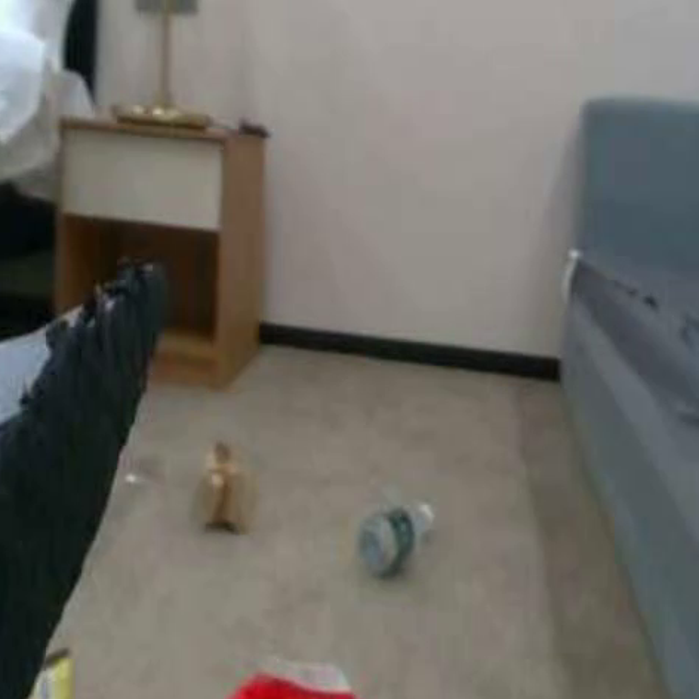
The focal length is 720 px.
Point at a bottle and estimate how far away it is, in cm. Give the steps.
Pixel: (394, 530)
Edges: (368, 517), (413, 548)
Size in the image = sqrt((413 - 368)**2 + (548 - 517)**2) = 55 px
Actual size ~ 8.0 cm
Distance = focal length * actual size / size in the image = 720 * 8.0 / 55 = 104.7 cm
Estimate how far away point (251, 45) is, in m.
1.98
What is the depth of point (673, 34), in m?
1.88
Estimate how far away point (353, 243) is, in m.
2.01
